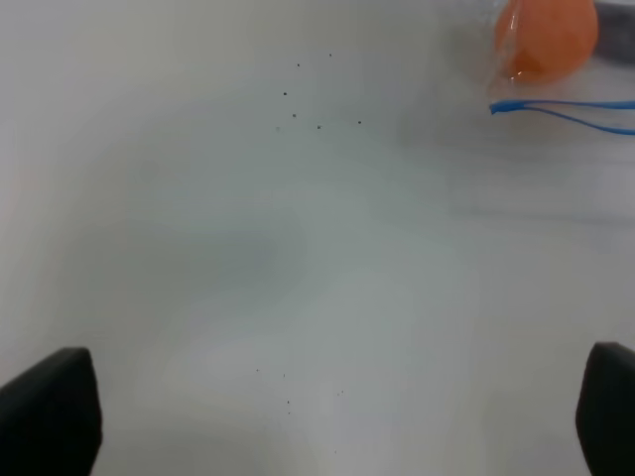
Estimate how far from the lens the surface at [56, 393] is. Use inches.
Answer:
4.2 in
Give me the depth of the surface at [274, 333]. Use inches.
Answer:
10.2 in
depth of the surface at [213, 414]
Use inches.
Answer:
9.5 in
Estimate the distance from the camera to the surface at [26, 282]. Use inches.
Answer:
10.6 in
If I'm looking through this camera, how far away is the surface at [324, 143] in inches?
Answer:
12.2 in
camera to the surface at [196, 22] distance pls
Use inches.
Answer:
13.8 in
